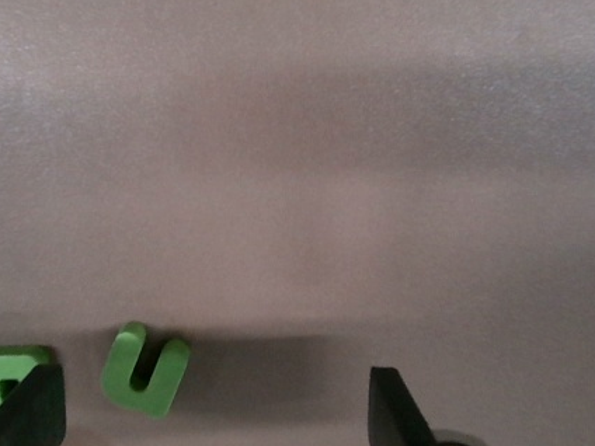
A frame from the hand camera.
What is the distance between the camera and the green U-shaped letter? Report lengths in centimeters. Round it. Number only. 17
